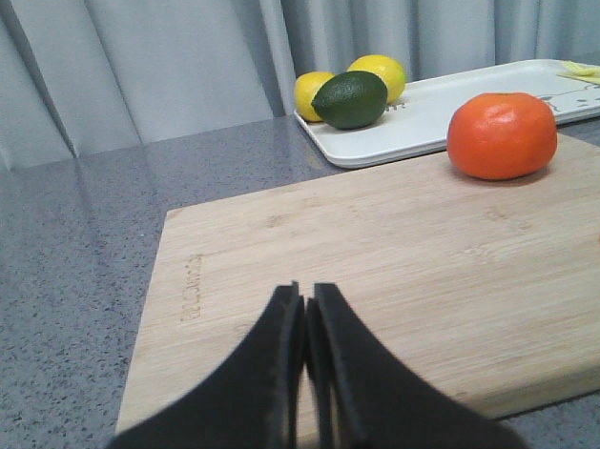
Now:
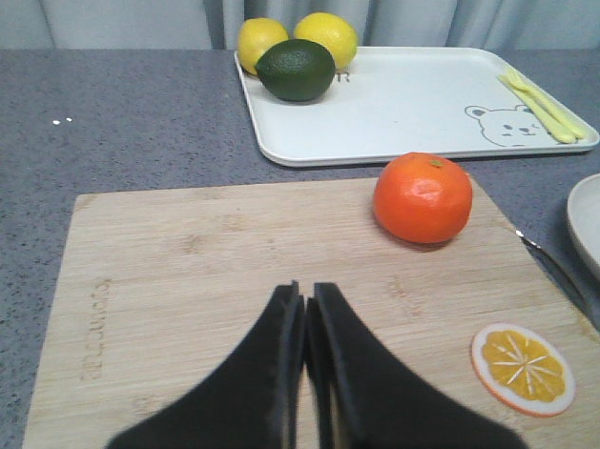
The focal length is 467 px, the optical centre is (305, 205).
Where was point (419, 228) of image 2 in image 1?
[504, 154]
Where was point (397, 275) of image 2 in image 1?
[494, 205]
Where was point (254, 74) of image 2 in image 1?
[315, 120]
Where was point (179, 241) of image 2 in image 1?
[263, 221]
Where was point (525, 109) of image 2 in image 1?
[596, 86]
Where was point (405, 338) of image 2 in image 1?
[519, 246]
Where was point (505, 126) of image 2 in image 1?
[578, 100]
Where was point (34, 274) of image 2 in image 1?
[134, 274]
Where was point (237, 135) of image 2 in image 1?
[307, 159]
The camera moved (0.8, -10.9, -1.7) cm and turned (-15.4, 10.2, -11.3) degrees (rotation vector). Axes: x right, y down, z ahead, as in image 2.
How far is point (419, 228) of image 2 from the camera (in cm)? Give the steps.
Match in image 1: (504, 154)
Lens distortion: small
Corrected for the turn = (504, 154) rotated by (15.4, -10.2, 11.3) degrees = (438, 61)
Disparity in y = 61 - 228 = -167 px
Pixels from centre = 61 - 205 = -144 px
Depth = (focal length * move down - pixels from centre * move ahead) / disparity = (467 * (-10.9) - (-144) * (-1.7)) / (-167) = (-5090.3 - 244.8) / (-167) = -5335.1 / (-167) = 31.9 cm
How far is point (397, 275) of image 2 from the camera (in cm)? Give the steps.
Match in image 1: (494, 205)
Lens distortion: small
Corrected for the turn = (494, 205) rotated by (15.4, -10.2, 11.3) degrees = (415, 109)
Disparity in y = 109 - 275 = -166 px
Pixels from centre = 109 - 205 = -96 px
Depth = (focal length * move down - pixels from centre * move ahead) / disparity = (467 * (-10.9) - (-96) * (-1.7)) / (-166) = (-5090.3 - 163.2) / (-166) = -5253.5 / (-166) = 31.6 cm
